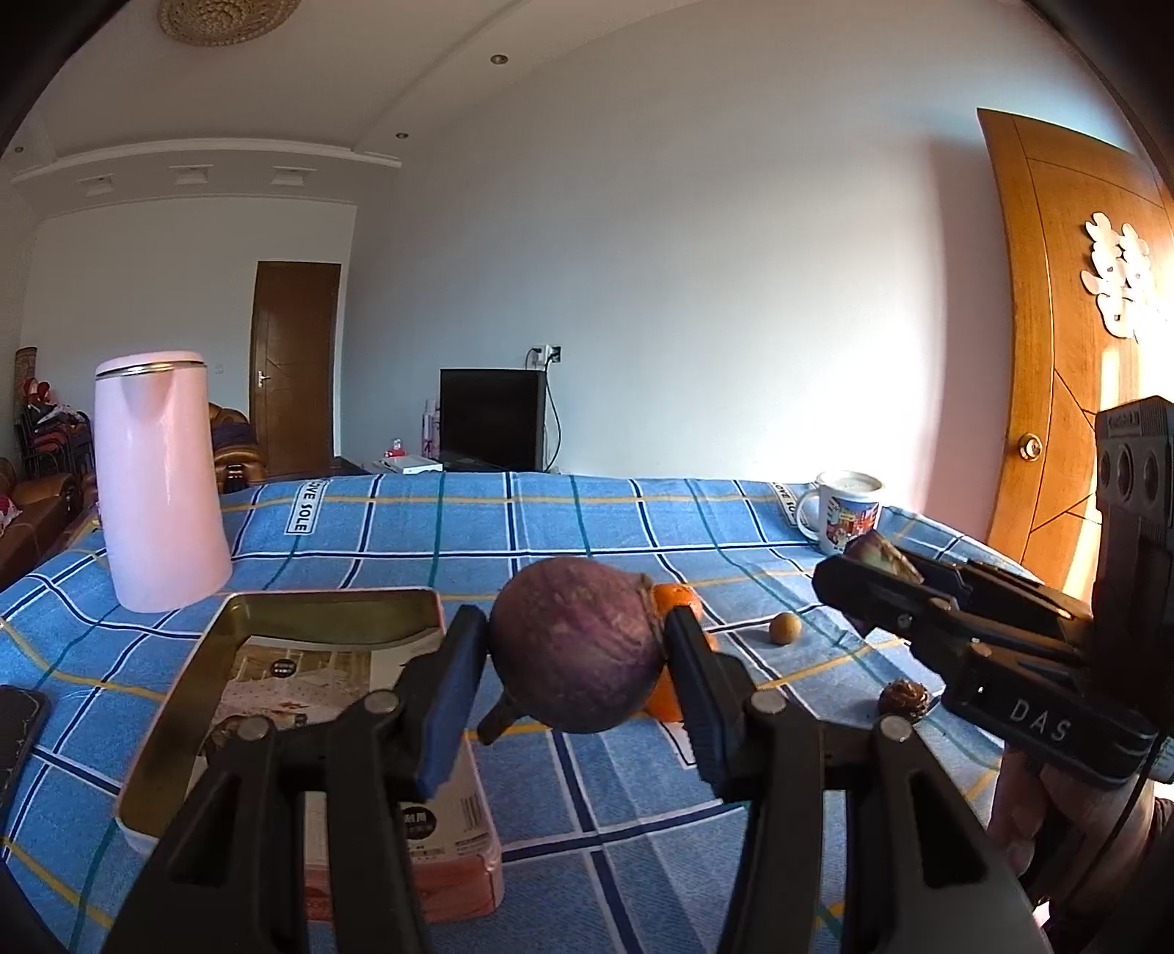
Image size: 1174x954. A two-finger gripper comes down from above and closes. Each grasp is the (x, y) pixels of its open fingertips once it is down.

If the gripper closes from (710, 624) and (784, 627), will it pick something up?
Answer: No

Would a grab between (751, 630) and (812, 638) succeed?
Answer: Yes

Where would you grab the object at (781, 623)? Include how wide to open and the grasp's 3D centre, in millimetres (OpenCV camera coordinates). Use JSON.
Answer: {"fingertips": [[745, 633], [817, 633]], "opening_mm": 64, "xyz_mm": [163, 103, 314]}

